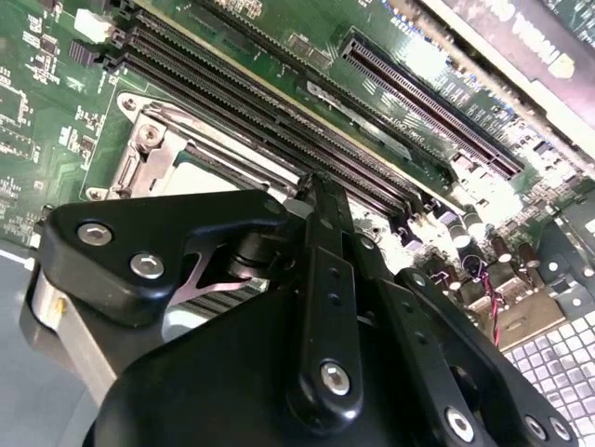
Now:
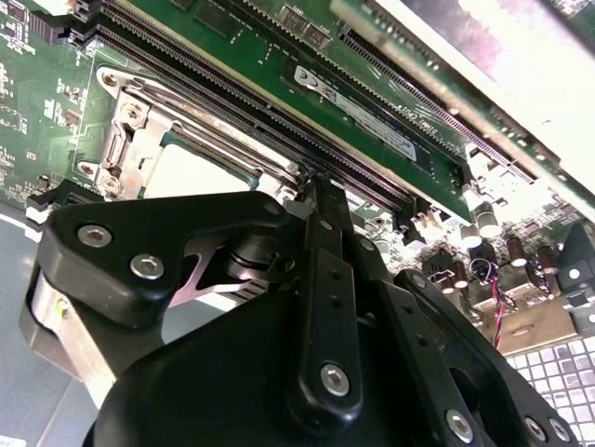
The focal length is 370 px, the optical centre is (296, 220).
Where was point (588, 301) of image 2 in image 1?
[569, 286]
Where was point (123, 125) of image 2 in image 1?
[138, 146]
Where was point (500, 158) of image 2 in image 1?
[480, 158]
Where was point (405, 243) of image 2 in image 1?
[403, 245]
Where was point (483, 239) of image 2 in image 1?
[471, 239]
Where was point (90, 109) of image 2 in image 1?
[106, 134]
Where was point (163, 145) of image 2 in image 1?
[175, 165]
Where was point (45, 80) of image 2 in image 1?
[64, 108]
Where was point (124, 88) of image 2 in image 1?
[142, 111]
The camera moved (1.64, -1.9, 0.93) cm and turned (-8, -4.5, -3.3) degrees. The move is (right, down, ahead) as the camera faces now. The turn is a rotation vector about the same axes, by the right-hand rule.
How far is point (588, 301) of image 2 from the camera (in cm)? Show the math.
In image 1: (569, 286)
Lens distortion: small
With the camera's turn undone = (569, 286) rotated by (8, 4.5, 3.3) degrees = (608, 253)
Parallax in y = 253 − 301 = -48 px
Pixels from centre = 253 − 220 = 33 px
Depth = (focal length × move down − pixels from centre × move ahead) / parallax = (370 × (-1.9) − 33 × 0.93) / (-48) = (-703 − 30.69) / (-48) = -733.69 / (-48) = 15.3 cm
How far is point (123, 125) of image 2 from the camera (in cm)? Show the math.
In image 1: (138, 146)
Lens distortion: small
With the camera's turn undone = (138, 146) rotated by (8, 4.5, 3.3) degrees = (172, 85)
Parallax in x = 172 − 123 = 49 px
Pixels from centre = 172 − 296 = -124 px
Depth = (focal length × move right − pixels from centre × move ahead) / parallax = (370 × 1.64 − (-124) × 0.93) / 49 = (606.8 − (-115.32)) / 49 = 722.12 / 49 = 14.7 cm
